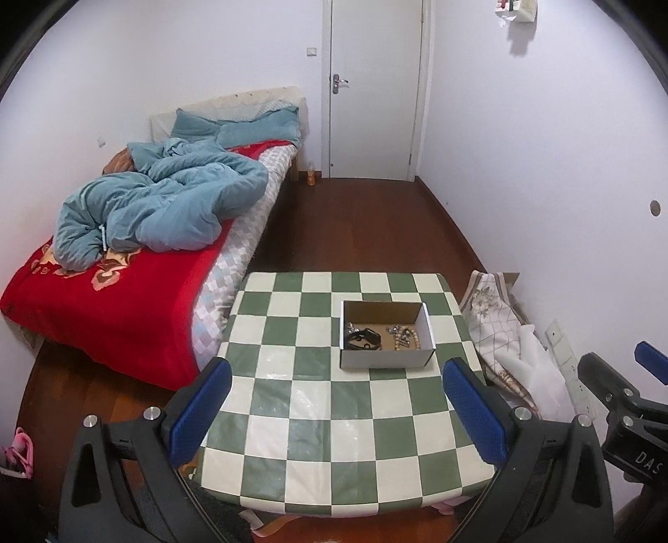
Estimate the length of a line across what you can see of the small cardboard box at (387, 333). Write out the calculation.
Actual size ≈ 14.0 cm
Edges: (387, 301), (387, 368)
Size in the image = 368 − 301 = 67 px
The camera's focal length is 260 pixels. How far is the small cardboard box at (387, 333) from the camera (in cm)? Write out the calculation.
Distance from the camera = focal length × actual size / size in the image = 260 × 14.0 / 67 = 54.3 cm
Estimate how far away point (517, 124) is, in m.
0.82
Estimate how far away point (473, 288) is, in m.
0.92
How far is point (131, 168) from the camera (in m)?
0.98
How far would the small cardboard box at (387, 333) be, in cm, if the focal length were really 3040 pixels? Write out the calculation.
Distance from the camera = focal length × actual size / size in the image = 3040 × 14.0 / 67 = 635.2 cm
